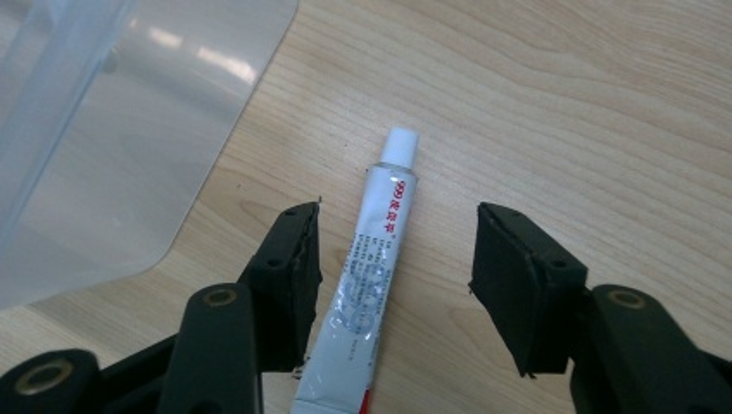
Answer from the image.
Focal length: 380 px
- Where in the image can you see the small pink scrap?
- This photo doesn't show any small pink scrap.
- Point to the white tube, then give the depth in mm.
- (366,285), 160 mm
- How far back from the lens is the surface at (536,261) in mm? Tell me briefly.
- 76 mm or so.
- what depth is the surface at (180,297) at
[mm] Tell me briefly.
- The camera is 180 mm from the surface at (180,297).
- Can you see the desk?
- yes
